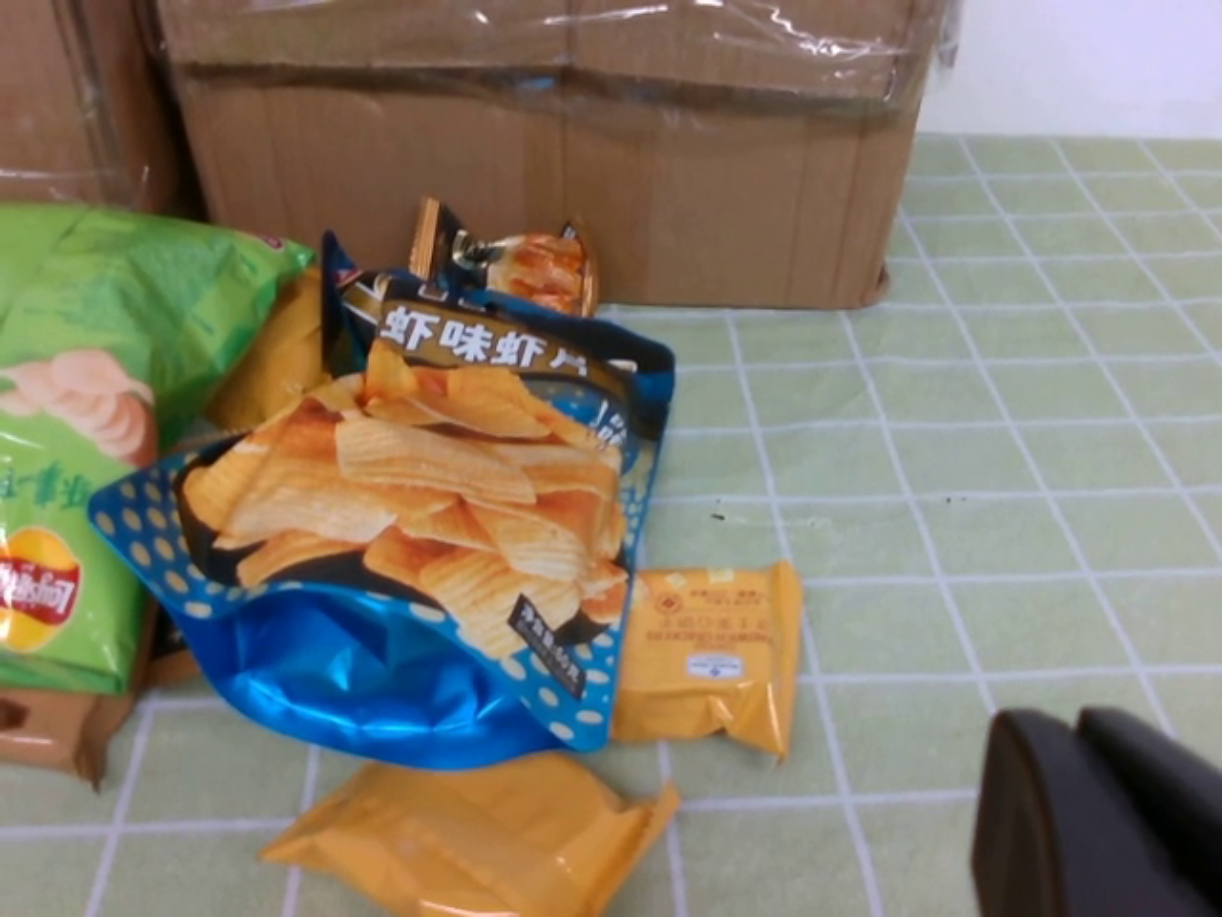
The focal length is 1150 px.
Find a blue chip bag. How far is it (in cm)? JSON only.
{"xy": [392, 568], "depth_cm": 28.1}
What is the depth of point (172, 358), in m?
0.348
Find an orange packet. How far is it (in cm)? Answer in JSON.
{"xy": [715, 635], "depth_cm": 32.4}
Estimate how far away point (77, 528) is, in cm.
30.2
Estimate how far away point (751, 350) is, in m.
0.473
